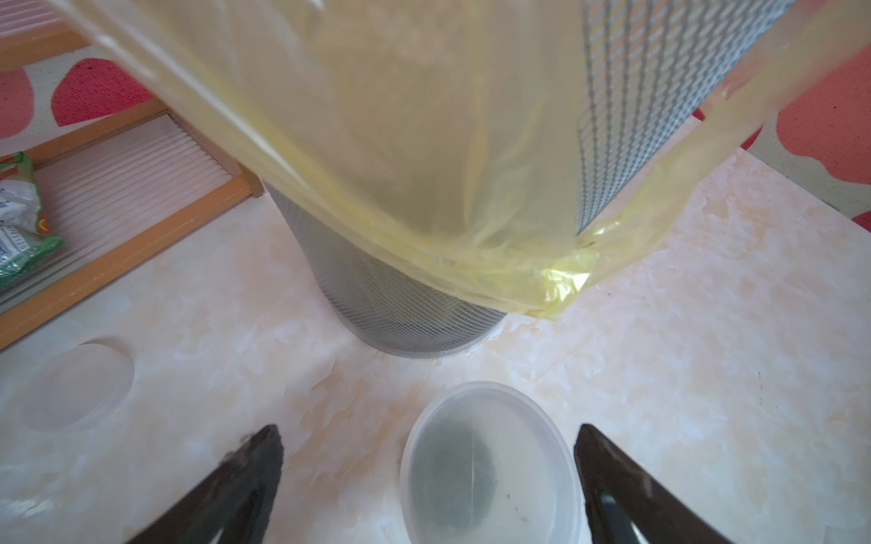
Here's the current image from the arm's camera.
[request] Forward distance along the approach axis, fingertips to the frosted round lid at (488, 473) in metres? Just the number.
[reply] 0.067
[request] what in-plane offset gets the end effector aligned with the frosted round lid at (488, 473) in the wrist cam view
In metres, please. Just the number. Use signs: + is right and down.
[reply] [0.041, 0.130]
